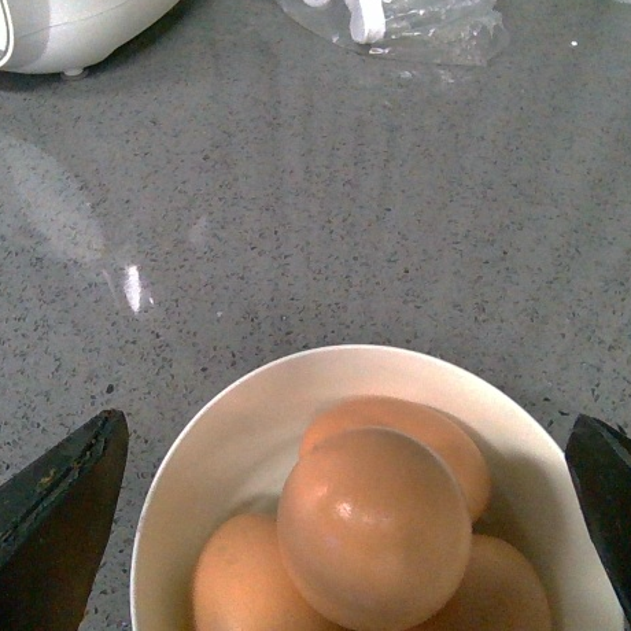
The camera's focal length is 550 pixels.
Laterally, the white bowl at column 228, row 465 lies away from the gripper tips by 3 centimetres to the left.
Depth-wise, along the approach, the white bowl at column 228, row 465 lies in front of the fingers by 4 centimetres.
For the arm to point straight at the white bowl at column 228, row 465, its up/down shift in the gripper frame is 5 centimetres down.
